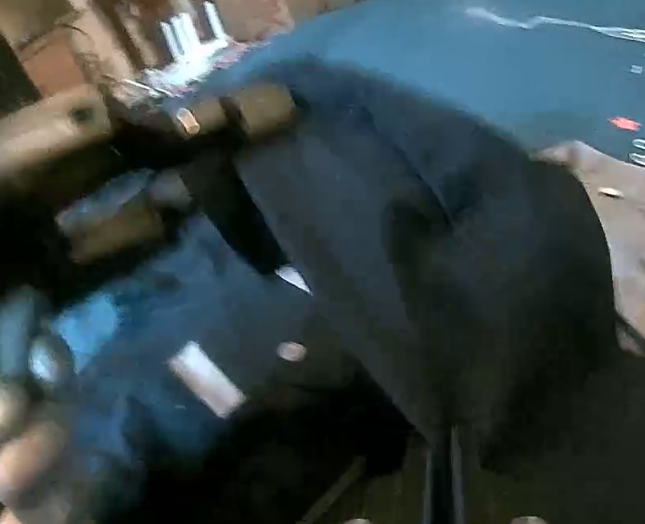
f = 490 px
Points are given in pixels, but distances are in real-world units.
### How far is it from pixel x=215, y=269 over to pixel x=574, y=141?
309 mm

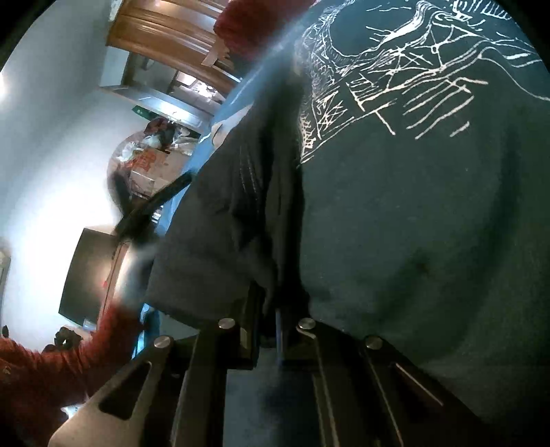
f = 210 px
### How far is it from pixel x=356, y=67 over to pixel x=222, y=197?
140 mm

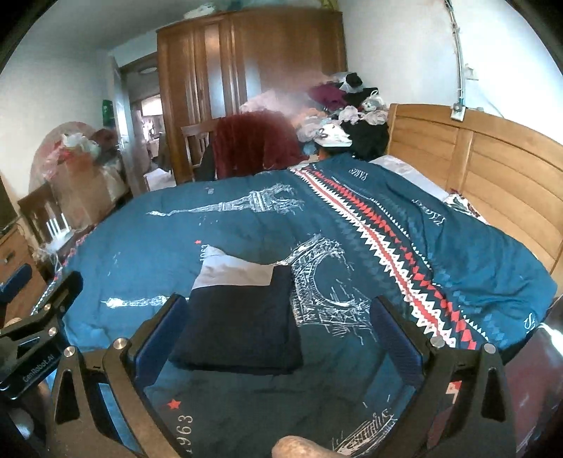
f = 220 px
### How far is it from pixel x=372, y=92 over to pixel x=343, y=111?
321 mm

